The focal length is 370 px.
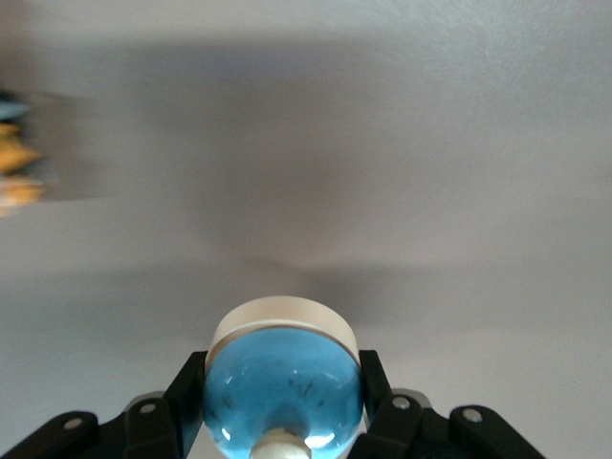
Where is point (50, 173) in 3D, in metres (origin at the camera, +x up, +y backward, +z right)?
(0.025, -0.157, -0.111)

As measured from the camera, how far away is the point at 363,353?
0.489 feet

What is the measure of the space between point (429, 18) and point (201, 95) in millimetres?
87

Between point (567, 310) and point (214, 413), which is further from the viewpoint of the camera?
point (567, 310)

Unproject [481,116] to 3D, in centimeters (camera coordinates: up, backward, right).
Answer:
(4.4, -14.1, 6.6)

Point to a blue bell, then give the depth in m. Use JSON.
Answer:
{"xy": [282, 382], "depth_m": 0.114}

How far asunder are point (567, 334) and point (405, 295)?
88mm

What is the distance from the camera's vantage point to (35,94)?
14.3 cm

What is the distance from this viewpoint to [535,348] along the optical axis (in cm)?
19.1

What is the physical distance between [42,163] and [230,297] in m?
0.10

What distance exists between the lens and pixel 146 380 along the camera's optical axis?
21.2 cm

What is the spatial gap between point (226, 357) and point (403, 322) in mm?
99

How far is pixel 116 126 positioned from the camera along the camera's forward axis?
0.484ft

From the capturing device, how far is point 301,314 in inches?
5.17

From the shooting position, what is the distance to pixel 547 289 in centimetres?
17.5

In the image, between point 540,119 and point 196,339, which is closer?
point 540,119

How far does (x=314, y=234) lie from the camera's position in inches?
6.55

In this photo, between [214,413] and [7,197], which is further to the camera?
[7,197]
